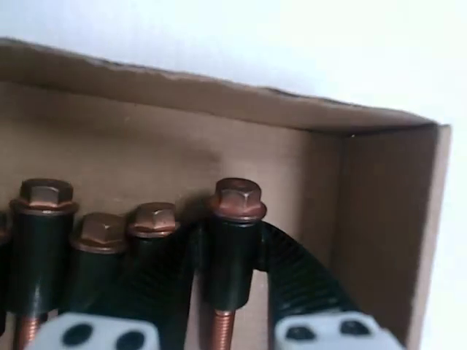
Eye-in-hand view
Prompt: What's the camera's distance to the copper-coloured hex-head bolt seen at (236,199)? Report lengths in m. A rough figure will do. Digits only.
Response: 0.11

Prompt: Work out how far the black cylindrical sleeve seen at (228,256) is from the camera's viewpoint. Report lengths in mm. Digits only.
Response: 114

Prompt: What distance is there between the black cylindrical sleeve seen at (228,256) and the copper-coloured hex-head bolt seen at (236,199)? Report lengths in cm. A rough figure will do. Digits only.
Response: 2

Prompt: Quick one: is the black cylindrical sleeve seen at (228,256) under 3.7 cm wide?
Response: Yep

